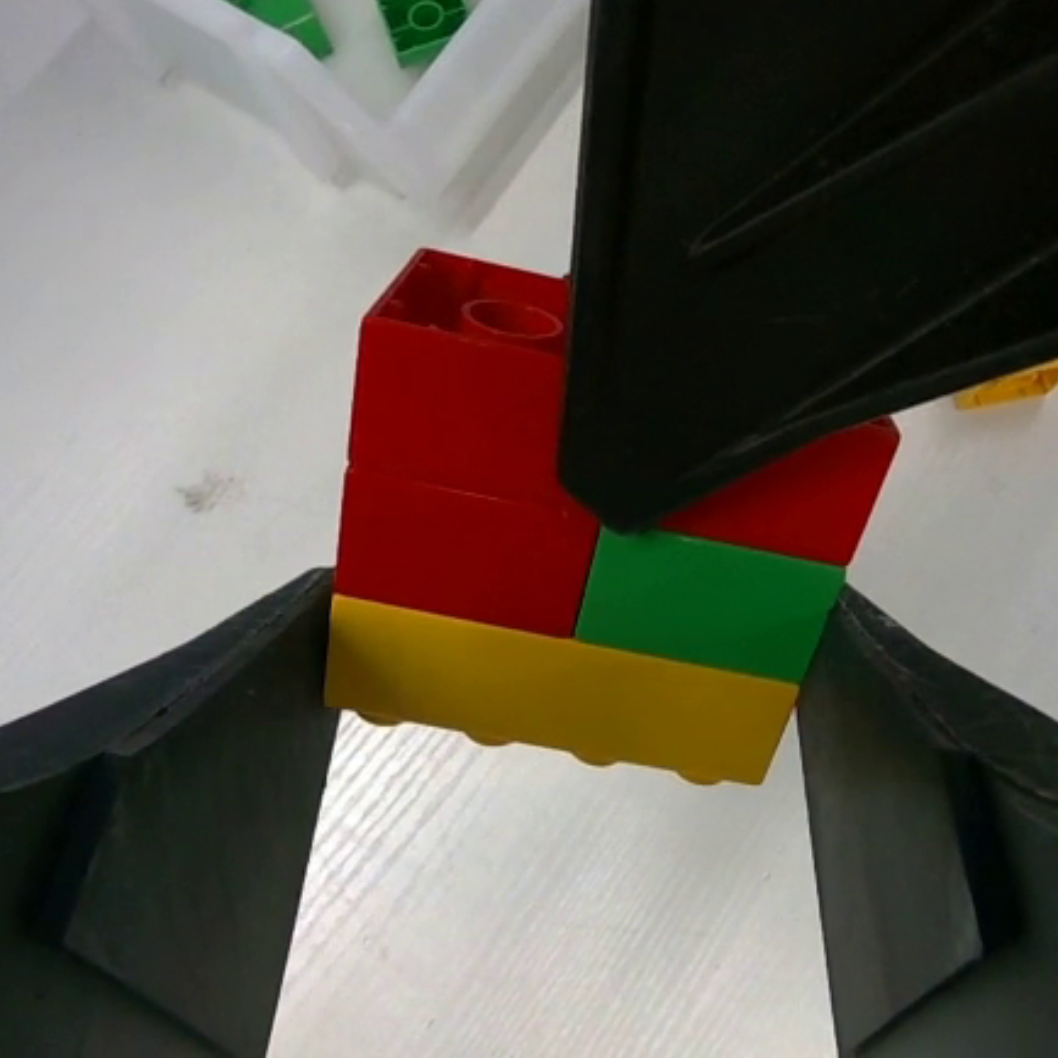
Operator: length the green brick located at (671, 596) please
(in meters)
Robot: 0.030 m
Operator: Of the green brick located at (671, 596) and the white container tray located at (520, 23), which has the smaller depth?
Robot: the green brick
